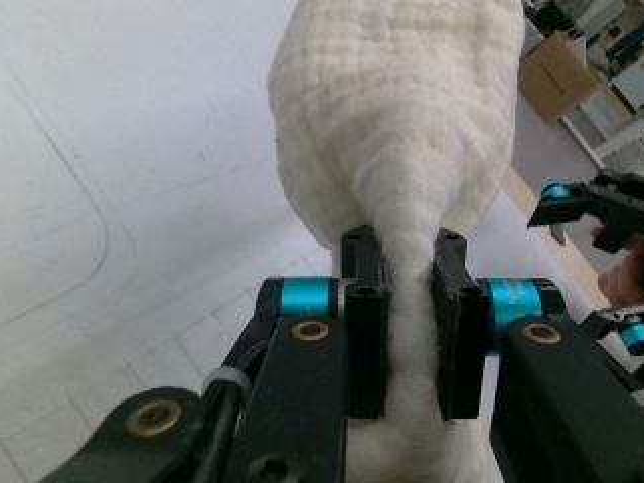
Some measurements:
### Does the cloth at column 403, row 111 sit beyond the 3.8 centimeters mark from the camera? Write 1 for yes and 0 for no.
1

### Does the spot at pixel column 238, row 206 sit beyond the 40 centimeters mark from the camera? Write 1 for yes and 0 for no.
0

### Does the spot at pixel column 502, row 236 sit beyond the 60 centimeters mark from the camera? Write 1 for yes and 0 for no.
0

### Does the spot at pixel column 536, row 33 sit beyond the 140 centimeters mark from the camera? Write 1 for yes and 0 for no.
1

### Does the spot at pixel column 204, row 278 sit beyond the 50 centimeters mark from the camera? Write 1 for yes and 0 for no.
0

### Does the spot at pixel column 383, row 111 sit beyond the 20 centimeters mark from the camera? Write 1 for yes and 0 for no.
0

